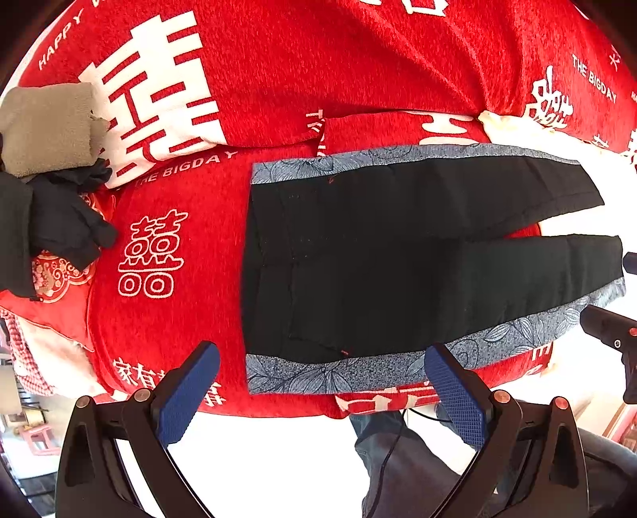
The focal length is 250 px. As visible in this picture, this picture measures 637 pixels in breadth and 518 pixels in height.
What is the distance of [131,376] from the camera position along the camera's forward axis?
37.9cm

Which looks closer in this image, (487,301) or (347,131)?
(487,301)

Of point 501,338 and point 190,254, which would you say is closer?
point 501,338

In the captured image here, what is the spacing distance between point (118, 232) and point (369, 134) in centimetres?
61.5

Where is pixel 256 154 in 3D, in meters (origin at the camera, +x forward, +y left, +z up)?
(0.468, 0.134, 0.245)

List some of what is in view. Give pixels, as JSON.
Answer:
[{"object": "pants", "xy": [398, 255]}]

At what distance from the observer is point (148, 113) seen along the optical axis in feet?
1.164

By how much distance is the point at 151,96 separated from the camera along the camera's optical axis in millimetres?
326

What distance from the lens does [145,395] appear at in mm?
67

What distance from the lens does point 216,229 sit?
16.43 inches

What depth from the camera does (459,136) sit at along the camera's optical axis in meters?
0.400

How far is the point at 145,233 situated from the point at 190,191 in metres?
0.137

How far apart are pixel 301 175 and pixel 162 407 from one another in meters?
0.409

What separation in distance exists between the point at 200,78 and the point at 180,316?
17.94 inches

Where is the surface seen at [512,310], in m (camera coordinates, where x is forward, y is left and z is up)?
(0.286, -0.289, -0.059)

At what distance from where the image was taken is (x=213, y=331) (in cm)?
37.3

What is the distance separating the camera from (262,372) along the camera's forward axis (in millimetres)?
326
